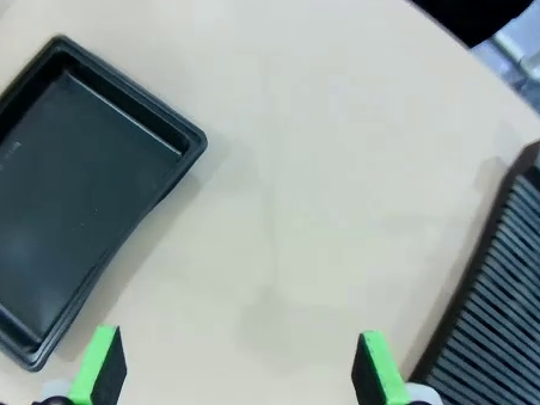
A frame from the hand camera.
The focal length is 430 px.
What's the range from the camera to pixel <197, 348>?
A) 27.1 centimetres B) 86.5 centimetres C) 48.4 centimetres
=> A)
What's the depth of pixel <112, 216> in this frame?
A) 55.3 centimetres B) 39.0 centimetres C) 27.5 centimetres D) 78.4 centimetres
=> C)
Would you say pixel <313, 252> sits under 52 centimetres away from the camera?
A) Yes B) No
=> A)
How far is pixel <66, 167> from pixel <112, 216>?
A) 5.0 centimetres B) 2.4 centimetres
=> A)
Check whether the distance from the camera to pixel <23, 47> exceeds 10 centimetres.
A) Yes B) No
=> A)
